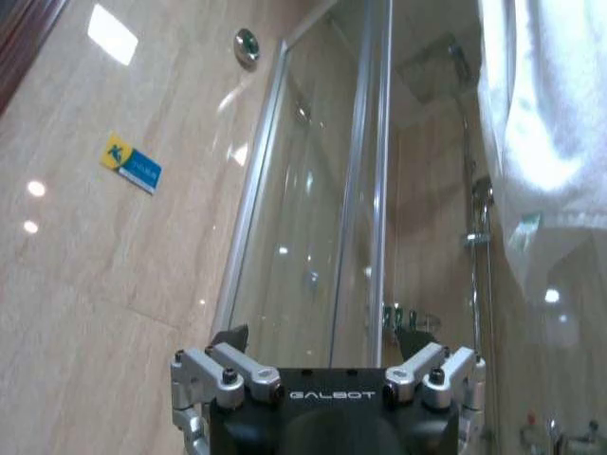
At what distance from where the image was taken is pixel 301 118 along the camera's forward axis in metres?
1.113

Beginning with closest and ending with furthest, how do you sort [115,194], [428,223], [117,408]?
[117,408] → [115,194] → [428,223]

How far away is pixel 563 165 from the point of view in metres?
0.423

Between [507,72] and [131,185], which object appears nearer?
[507,72]

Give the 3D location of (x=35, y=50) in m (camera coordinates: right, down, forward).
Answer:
(-0.602, -0.299, 0.684)

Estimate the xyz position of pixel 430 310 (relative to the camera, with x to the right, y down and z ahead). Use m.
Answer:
(0.528, 0.256, 1.326)

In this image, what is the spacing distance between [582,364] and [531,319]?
0.523 ft

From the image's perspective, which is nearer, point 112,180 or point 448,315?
point 112,180

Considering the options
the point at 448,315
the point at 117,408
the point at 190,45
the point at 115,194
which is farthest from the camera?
the point at 448,315

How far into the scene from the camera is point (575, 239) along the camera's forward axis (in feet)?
1.401

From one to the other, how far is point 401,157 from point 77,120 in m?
1.448

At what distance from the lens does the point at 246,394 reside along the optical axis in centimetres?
13.2

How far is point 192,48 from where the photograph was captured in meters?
0.945

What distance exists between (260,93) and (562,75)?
827 millimetres

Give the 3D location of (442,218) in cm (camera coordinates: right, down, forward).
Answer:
(62.3, -4.3, 142.2)

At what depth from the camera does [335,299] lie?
582 mm

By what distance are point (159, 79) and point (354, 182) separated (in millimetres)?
596

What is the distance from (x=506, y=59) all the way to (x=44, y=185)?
3.052 ft

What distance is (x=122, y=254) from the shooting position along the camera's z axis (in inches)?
27.98

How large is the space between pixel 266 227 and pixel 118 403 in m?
0.480

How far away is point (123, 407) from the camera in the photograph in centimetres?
64.1

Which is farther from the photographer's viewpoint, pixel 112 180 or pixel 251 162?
pixel 251 162

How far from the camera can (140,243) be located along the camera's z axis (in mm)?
741
